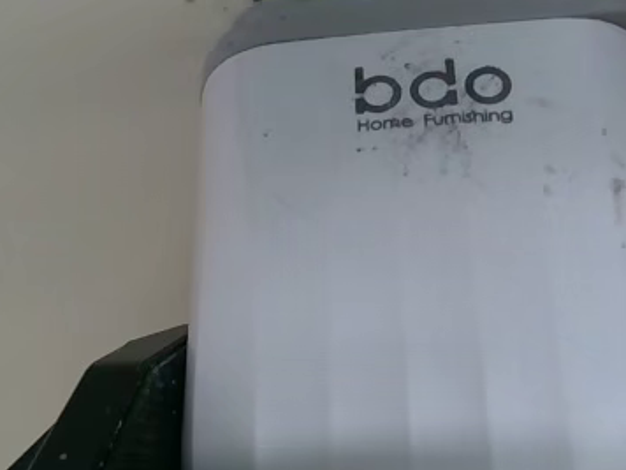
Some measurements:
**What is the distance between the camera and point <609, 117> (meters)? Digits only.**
0.079

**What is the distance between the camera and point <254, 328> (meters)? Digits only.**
0.072

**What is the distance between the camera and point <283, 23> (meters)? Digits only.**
0.093

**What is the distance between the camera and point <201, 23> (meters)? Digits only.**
0.161

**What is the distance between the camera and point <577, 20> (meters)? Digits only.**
0.085

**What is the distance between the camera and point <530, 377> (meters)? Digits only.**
0.064

